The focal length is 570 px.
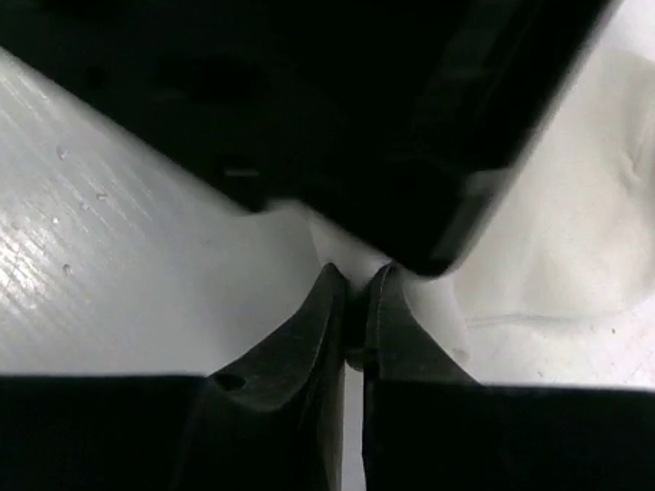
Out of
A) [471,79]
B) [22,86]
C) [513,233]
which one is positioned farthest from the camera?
[513,233]

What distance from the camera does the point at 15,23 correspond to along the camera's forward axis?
67 millimetres

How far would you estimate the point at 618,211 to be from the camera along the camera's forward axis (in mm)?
183

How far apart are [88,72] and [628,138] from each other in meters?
0.175

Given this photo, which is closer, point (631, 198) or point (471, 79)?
point (471, 79)

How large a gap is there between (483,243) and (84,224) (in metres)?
0.114

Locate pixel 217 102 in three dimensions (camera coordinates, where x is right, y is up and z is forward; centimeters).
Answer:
(-1.1, 1.5, 5.8)

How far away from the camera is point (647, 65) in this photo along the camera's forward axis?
7.16 inches

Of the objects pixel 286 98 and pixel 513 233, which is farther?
pixel 513 233

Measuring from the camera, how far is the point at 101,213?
152 mm

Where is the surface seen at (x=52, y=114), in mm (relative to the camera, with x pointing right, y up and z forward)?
(-70, 34, 148)

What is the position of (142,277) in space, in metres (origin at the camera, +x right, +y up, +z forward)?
(-0.048, -0.008, 0.155)

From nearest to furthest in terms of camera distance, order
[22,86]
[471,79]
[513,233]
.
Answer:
[471,79] < [22,86] < [513,233]

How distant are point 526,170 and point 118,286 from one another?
125 mm

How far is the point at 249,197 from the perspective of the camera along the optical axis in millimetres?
61

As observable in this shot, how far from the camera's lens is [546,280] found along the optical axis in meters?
0.179

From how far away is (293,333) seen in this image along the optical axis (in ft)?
0.322

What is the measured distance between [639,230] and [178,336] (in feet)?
0.500

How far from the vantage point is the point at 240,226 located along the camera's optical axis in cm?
16.0

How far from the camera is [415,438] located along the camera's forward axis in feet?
0.106

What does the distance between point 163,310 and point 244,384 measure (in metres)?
0.088

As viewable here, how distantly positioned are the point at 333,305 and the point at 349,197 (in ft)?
0.200
